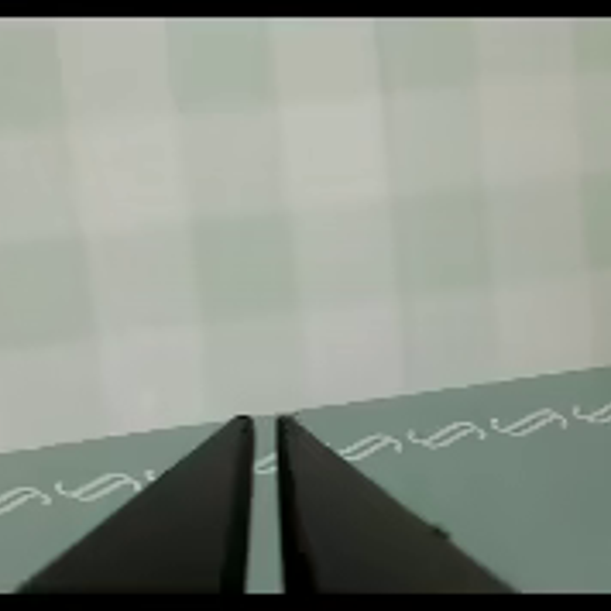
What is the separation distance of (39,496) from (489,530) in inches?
7.21

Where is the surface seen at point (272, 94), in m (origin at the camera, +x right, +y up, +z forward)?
(-0.012, 0.080, 0.315)

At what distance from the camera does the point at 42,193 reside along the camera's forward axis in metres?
0.31

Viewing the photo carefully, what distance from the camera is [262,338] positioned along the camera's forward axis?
0.32 m

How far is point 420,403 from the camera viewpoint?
1.105 feet

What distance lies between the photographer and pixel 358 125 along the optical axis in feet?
1.05

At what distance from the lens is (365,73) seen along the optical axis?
0.32 metres

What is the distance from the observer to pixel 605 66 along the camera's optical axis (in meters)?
0.33

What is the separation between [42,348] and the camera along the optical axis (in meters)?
0.31

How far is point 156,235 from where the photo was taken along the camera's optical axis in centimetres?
31.3

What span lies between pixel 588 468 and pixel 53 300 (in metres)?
0.23

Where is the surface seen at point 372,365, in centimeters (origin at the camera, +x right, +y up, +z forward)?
(2.7, -2.4, 33.2)

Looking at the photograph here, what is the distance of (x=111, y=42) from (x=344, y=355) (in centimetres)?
14.9

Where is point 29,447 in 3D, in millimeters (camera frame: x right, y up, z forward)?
(-106, -55, 313)

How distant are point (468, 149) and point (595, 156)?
53mm

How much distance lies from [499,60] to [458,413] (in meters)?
0.14

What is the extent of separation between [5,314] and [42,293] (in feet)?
0.05

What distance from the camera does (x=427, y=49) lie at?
32.1 cm
